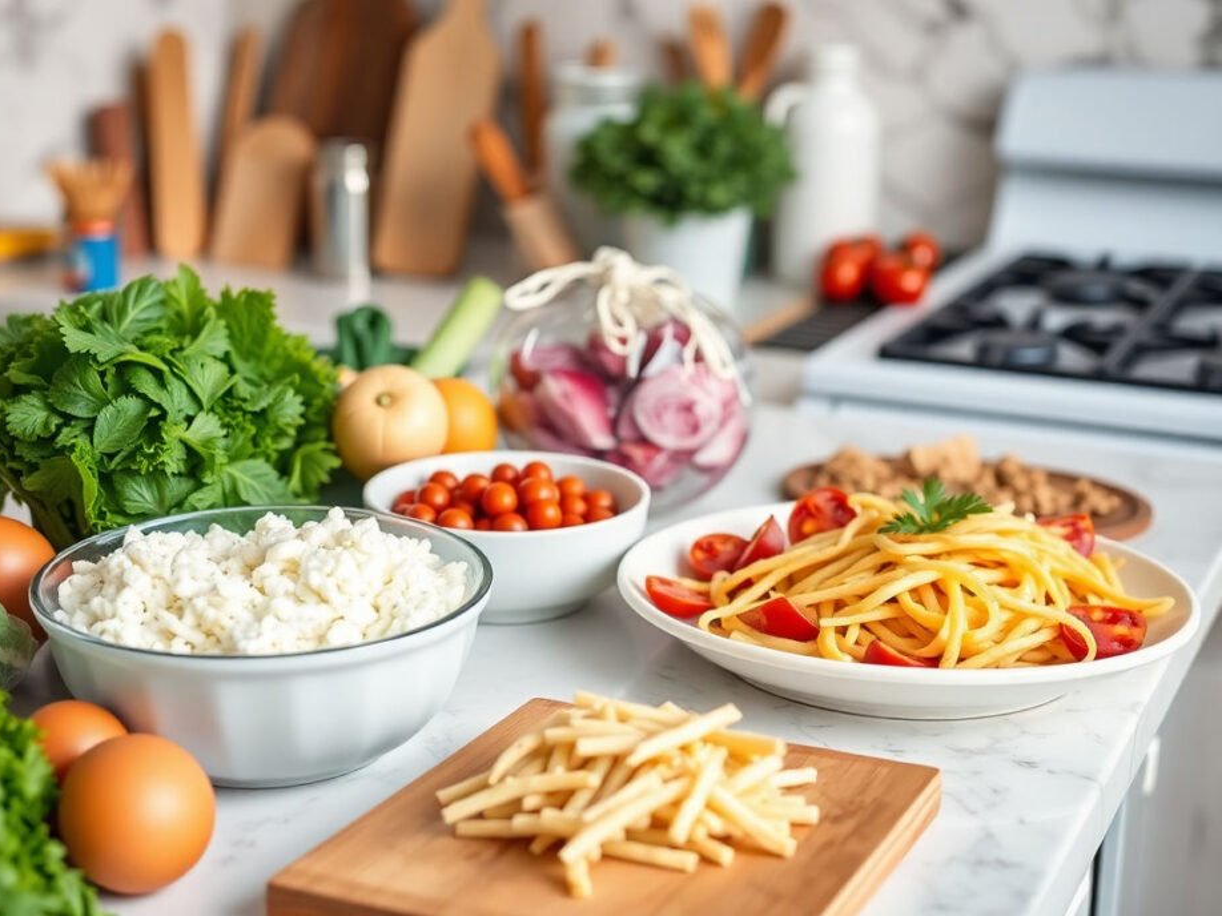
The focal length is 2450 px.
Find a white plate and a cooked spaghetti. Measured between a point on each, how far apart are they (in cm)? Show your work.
White plate: at (883, 679), depth: about 108.7 cm
Cooked spaghetti: at (927, 591), depth: about 114.1 cm
Gap in the image plane: about 4.6 cm
Depth gap = 114.1 - 108.7 = 5.4 cm
Straight-line distance = sqrt(gap in the image plane^2 + depth gap^2) = sqrt(4.6^2 + 5.4^2) = 7.1 cm
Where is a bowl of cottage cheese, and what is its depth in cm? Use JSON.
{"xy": [268, 633], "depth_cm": 100.4}
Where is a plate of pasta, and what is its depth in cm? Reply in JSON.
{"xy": [907, 599], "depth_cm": 113.0}
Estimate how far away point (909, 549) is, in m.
1.15
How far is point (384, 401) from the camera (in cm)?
133.0
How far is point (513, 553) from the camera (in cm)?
120.2
